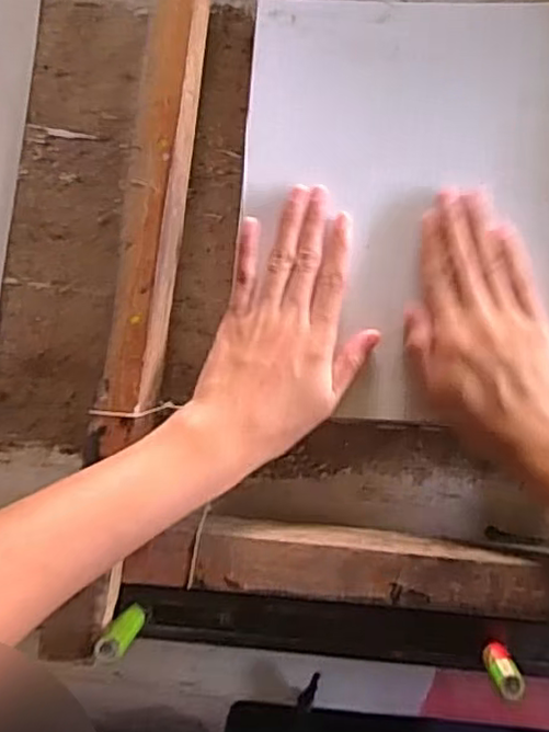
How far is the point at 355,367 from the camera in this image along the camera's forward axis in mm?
399

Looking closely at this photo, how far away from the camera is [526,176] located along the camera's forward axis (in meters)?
0.39

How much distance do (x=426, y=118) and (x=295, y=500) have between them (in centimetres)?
25.3

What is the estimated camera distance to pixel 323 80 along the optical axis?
41.1cm

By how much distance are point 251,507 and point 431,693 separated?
148 millimetres

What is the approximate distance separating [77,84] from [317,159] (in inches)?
6.81

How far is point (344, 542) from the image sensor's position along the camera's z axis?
386 mm

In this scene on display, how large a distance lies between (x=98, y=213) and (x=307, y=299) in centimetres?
15.3

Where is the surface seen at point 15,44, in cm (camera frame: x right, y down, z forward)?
(-17.4, -21.9, 43.9)

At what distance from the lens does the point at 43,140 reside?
0.44 m

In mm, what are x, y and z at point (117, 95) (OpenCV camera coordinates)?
(-105, -185, 440)

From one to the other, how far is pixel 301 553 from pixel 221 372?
0.10 metres

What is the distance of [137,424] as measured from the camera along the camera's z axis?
39.4 cm

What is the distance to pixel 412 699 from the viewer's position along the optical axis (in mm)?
428

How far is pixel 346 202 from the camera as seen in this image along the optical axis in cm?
41.5

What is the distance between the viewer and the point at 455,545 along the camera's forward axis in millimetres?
394

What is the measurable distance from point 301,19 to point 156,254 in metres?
0.18

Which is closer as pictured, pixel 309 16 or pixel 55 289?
pixel 309 16

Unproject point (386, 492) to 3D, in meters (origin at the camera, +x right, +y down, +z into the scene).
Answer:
(0.070, 0.072, 0.427)

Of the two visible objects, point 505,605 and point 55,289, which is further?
point 55,289
